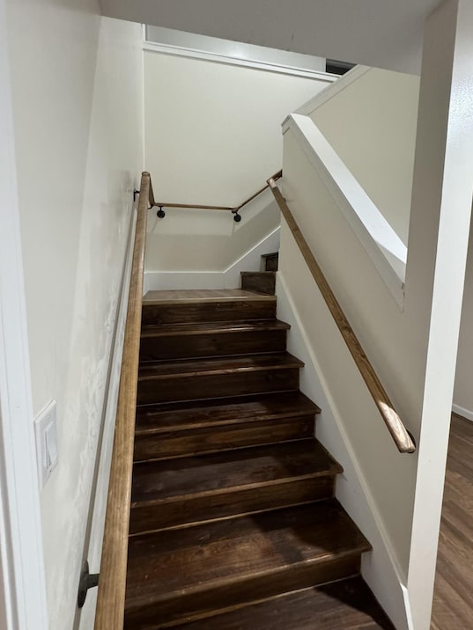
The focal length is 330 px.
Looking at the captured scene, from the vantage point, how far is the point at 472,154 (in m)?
1.08

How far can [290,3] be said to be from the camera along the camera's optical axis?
1088 millimetres

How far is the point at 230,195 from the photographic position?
10.9 ft

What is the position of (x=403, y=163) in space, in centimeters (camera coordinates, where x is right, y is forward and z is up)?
(132, 257, 120)

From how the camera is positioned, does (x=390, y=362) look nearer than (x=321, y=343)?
Yes

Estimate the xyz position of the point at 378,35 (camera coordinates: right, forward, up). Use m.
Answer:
(0.55, 1.24, 1.08)

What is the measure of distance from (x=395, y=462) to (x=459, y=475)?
1.47m

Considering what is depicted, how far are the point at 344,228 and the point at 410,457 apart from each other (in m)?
1.04

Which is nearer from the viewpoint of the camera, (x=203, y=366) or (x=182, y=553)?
(x=182, y=553)

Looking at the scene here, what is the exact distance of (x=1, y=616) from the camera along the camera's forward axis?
405 mm

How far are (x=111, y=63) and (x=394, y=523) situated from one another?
2.20 metres

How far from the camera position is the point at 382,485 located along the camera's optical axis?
139 cm

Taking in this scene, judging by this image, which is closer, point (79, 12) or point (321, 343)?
point (79, 12)

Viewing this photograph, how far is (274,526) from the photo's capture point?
151 centimetres

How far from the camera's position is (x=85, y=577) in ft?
2.75

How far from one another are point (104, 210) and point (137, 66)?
2057 mm

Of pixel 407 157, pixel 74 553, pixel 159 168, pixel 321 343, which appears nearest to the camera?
pixel 74 553

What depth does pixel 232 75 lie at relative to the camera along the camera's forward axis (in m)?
3.13

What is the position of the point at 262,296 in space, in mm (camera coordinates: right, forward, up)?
(195, 2507, 149)

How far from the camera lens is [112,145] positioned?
4.38 feet

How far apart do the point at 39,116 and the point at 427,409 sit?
1370mm

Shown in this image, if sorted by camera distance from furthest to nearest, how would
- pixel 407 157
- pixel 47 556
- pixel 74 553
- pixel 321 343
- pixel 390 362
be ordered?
pixel 407 157 → pixel 321 343 → pixel 390 362 → pixel 74 553 → pixel 47 556

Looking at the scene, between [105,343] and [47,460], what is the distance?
25.9 inches
